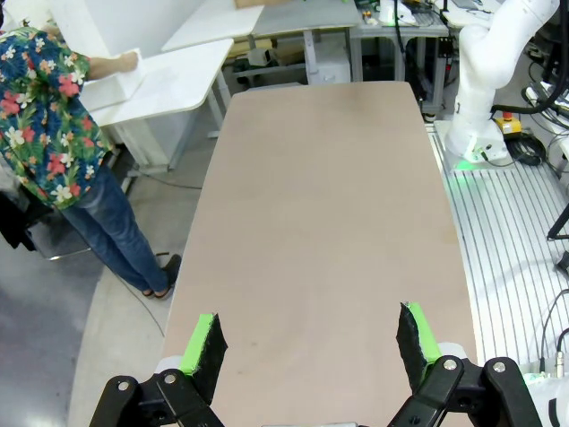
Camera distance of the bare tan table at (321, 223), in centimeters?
70.4
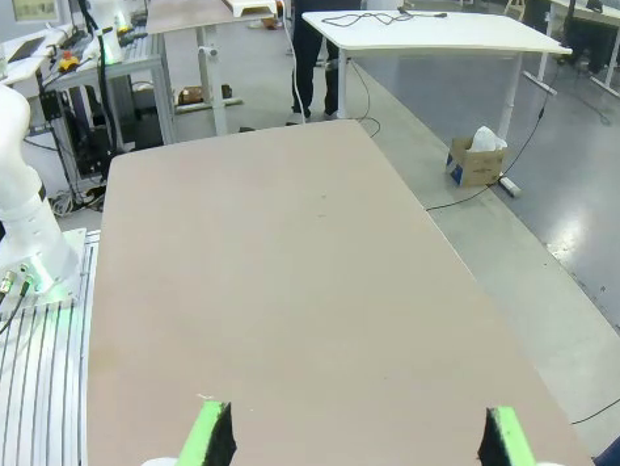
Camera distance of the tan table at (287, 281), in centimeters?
73.2
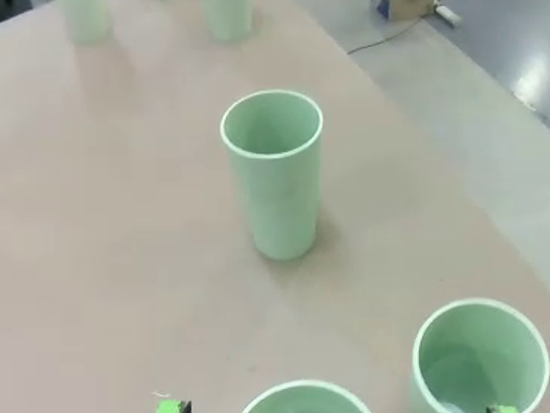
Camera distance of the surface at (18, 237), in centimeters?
62.3
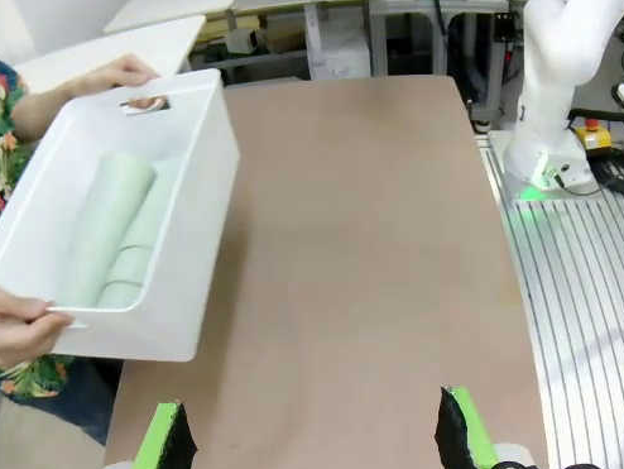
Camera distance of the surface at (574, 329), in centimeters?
73.8
